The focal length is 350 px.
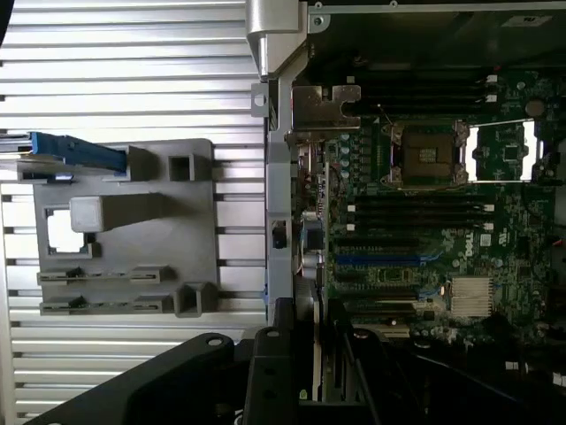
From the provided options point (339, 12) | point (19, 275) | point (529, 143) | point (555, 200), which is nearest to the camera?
point (339, 12)

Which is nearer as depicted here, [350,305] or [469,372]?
[469,372]

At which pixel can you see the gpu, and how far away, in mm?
[318, 319], 137 mm

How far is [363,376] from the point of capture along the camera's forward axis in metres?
0.086

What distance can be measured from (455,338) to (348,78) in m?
0.314

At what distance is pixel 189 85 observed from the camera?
408mm

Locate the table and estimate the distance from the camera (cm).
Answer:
[124, 70], 41.0 cm

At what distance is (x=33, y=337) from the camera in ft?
1.440

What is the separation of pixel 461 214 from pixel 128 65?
1.376 ft

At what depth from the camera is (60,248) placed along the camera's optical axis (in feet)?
1.330

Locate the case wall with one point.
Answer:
(275, 222)

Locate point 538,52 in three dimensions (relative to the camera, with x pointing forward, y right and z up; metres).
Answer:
(0.328, 0.243, 0.156)

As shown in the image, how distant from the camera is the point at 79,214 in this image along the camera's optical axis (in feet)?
0.894

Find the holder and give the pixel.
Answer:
[133, 231]

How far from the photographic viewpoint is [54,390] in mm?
443

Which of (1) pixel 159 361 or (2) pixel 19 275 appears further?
(2) pixel 19 275

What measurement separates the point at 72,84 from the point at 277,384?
0.461 meters

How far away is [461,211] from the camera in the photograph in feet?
1.251

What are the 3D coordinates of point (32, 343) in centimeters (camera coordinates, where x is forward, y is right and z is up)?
(43.9, -31.9, -16.2)

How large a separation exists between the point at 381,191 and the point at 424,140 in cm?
7.2

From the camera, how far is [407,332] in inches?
15.25
